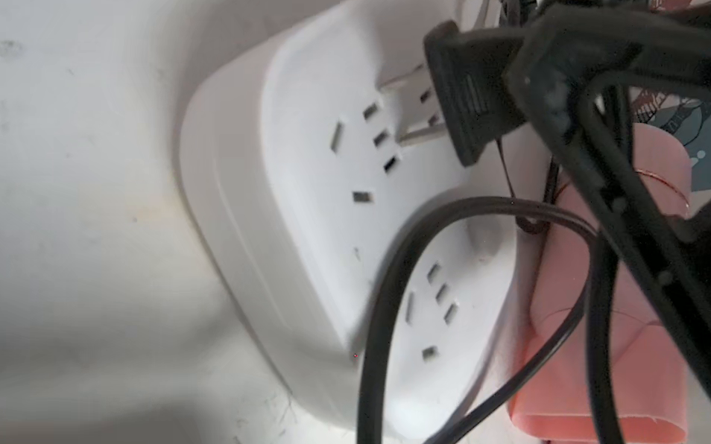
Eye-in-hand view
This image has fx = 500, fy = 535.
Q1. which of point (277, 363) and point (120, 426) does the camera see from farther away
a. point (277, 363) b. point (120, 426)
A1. a

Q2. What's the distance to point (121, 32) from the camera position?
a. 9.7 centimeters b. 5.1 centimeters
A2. a

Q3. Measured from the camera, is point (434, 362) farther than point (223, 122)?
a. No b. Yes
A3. b

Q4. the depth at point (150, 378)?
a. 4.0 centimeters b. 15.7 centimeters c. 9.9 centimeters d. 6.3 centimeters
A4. c

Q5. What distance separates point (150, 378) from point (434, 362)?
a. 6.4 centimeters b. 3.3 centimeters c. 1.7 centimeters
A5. a

